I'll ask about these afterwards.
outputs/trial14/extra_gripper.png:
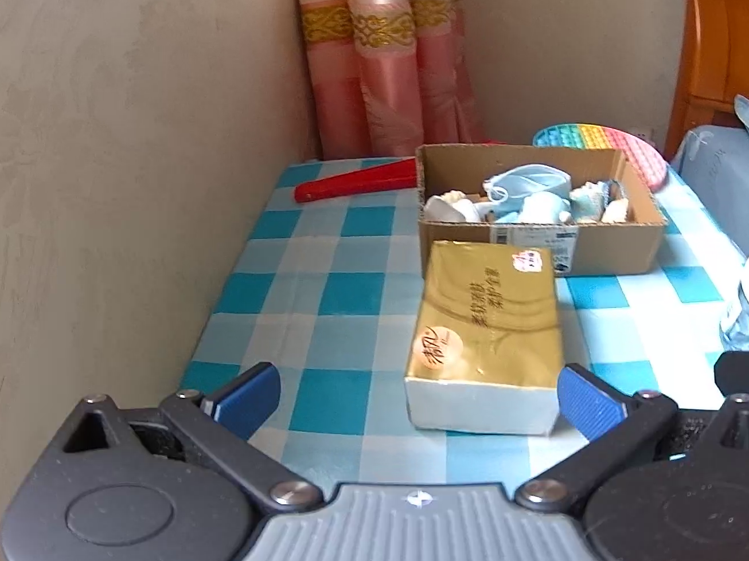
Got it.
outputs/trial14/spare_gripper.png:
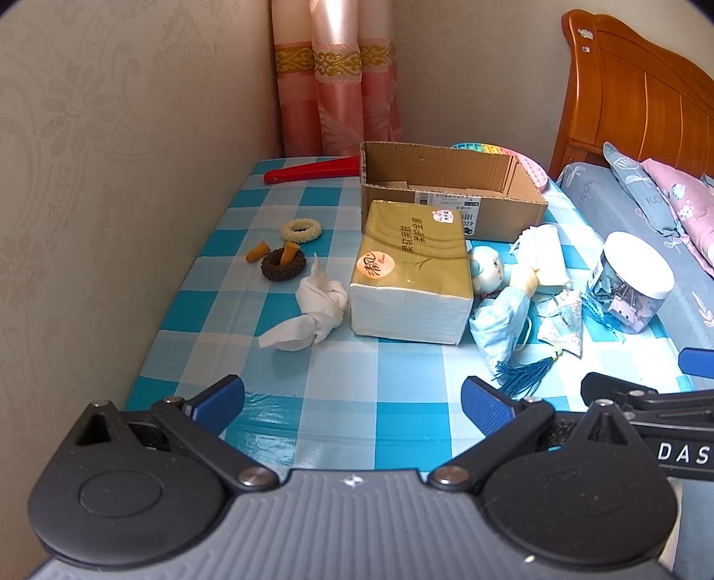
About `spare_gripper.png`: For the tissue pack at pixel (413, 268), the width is 0.093 m.
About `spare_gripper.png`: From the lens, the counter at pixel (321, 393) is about 0.251 m away.
